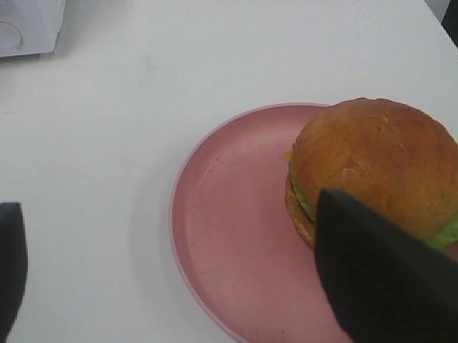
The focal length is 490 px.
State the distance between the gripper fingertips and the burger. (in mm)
approx. 218 mm
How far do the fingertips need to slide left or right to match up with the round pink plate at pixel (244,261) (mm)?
59 mm right
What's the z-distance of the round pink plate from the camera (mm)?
approx. 357 mm
